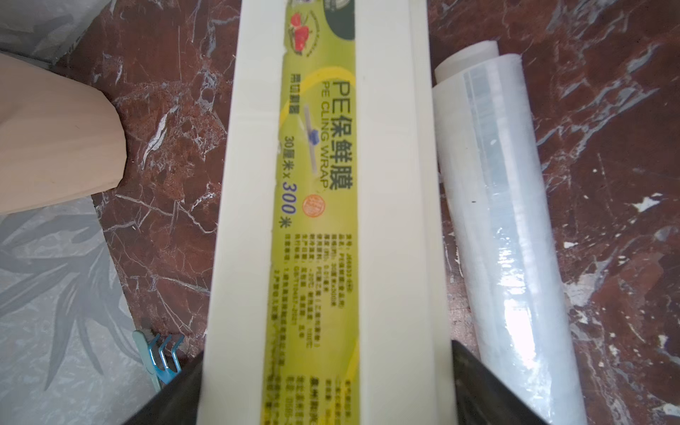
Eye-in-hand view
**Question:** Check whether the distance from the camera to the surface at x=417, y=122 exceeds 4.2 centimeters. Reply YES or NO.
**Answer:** YES.

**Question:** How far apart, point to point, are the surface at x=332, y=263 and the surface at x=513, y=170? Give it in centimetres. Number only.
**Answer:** 15.0

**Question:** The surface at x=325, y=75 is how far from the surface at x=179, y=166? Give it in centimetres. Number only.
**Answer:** 33.1

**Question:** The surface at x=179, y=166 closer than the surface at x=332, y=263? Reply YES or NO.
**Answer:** NO.

